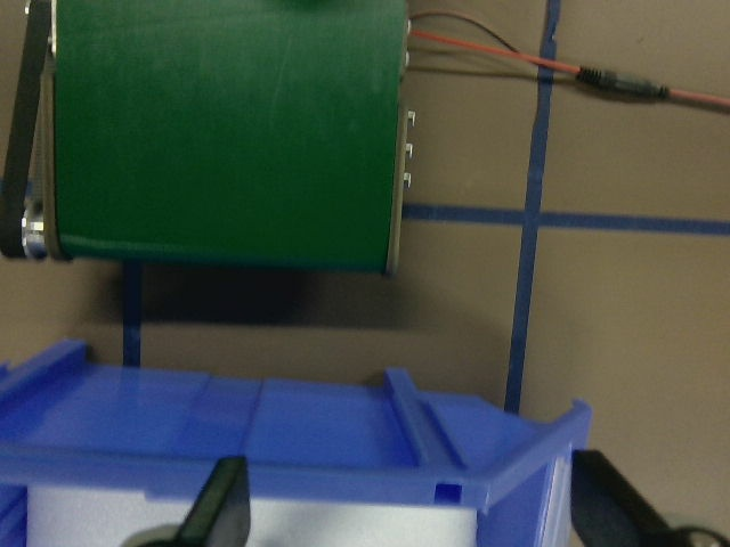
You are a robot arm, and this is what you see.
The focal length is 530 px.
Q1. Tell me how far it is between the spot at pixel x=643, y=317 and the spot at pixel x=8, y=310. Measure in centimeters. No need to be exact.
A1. approx 39 cm

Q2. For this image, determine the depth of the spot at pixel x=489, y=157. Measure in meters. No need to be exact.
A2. Close to 0.32 m.

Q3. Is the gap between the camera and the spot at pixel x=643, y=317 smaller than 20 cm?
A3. No

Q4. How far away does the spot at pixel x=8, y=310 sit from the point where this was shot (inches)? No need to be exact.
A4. Roughly 12 in from the viewpoint.

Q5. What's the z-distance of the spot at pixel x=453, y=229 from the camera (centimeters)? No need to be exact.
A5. Roughly 33 cm.

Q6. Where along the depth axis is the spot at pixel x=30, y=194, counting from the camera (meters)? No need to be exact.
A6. About 0.24 m from the camera.

